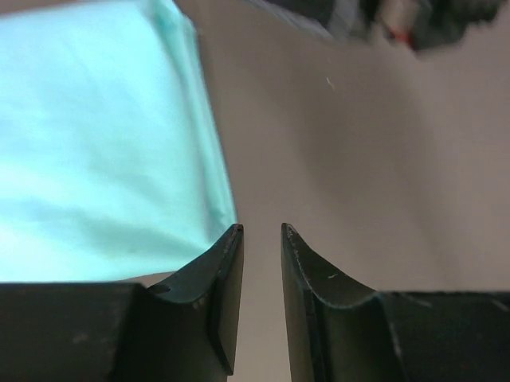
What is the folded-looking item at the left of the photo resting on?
A plain, flat surface

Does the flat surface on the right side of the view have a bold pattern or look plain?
It looks plain, with only soft shading across it.

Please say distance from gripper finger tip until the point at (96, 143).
Approximately 13.1 cm

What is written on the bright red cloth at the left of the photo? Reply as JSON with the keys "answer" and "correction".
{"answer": null, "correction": "The cloth-like item at the left is pale aqua, not bright red, and no writing can be seen on it."}

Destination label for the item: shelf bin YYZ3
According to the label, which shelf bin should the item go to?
YYZ3

